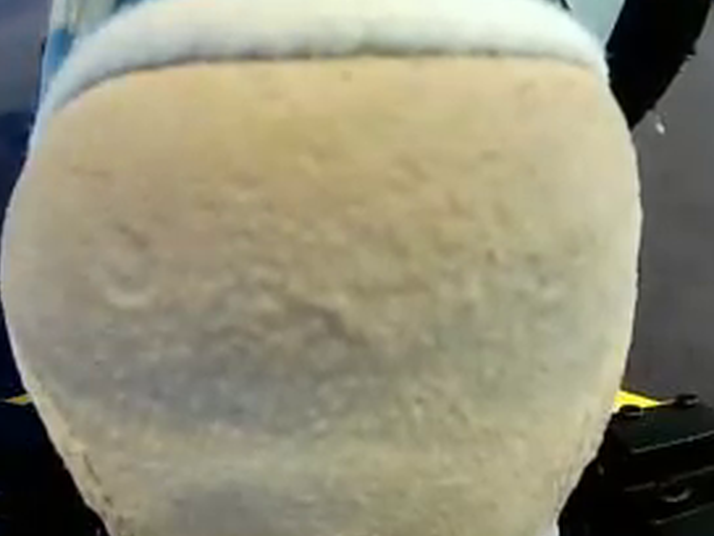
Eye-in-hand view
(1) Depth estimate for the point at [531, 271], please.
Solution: 4.8 centimeters
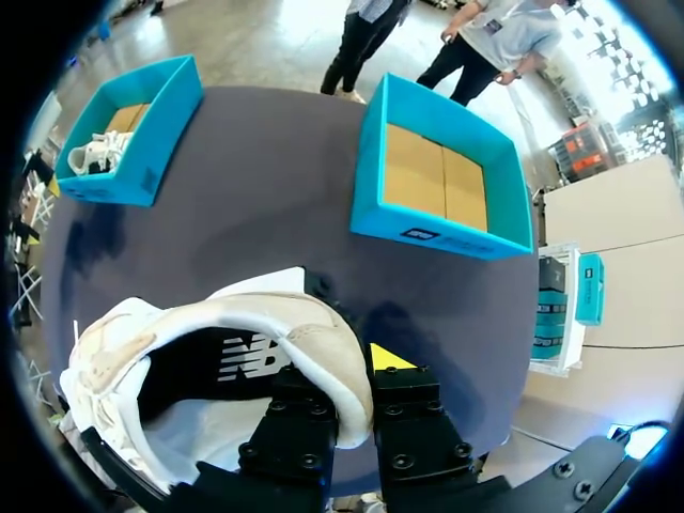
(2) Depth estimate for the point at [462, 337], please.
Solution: 45.9 centimeters
